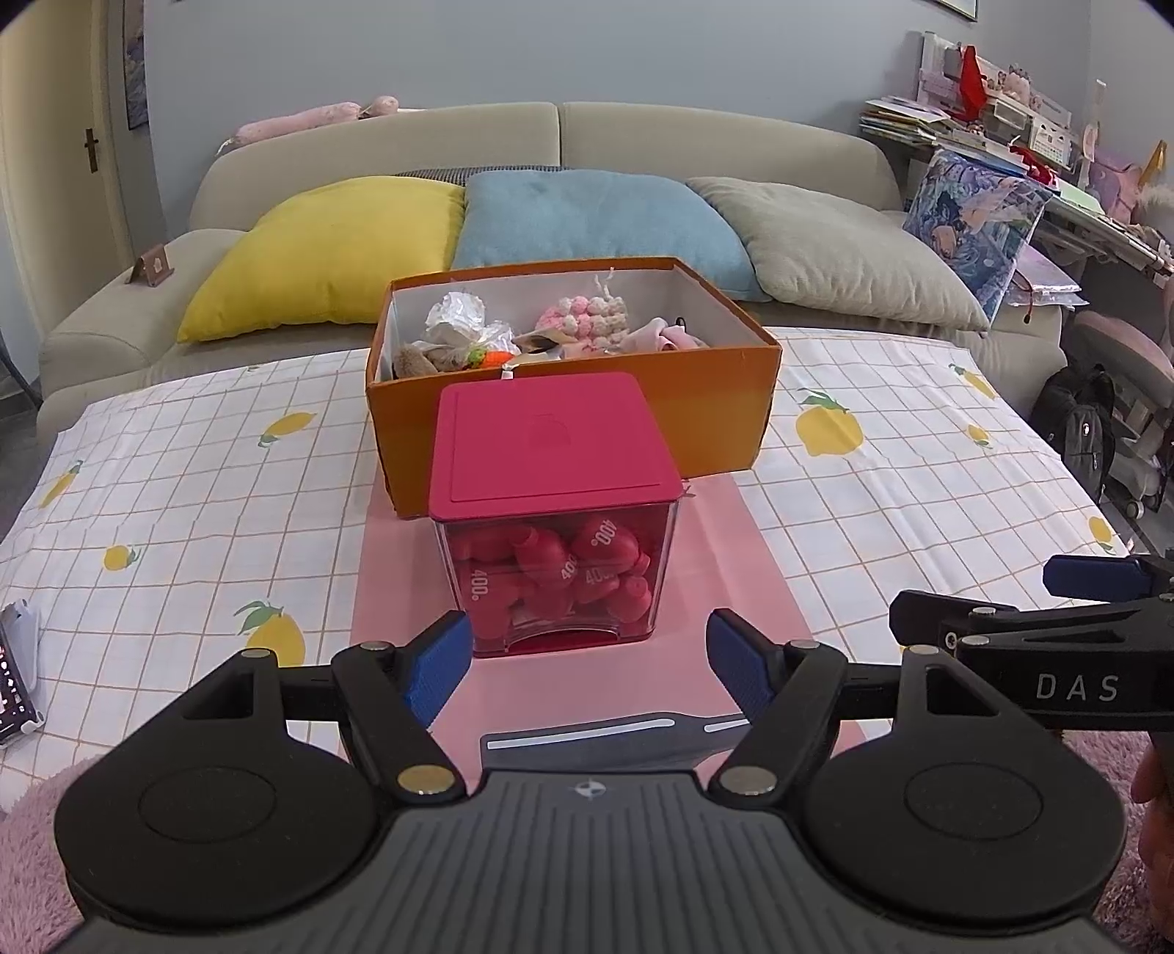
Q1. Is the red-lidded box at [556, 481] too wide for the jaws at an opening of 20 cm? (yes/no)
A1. no

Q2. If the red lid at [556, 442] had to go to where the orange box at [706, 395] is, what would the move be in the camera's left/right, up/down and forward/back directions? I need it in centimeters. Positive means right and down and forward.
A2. 10.1, -4.3, 10.7

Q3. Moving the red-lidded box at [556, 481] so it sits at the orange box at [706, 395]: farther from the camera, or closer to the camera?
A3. farther

